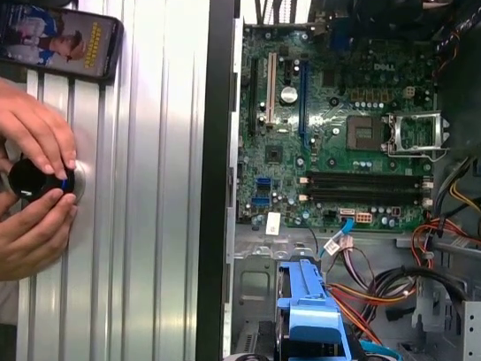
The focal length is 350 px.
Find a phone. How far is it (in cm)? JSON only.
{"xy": [64, 42], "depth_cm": 43.4}
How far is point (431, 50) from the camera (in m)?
0.434
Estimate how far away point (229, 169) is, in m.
0.278
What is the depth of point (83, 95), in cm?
44.6
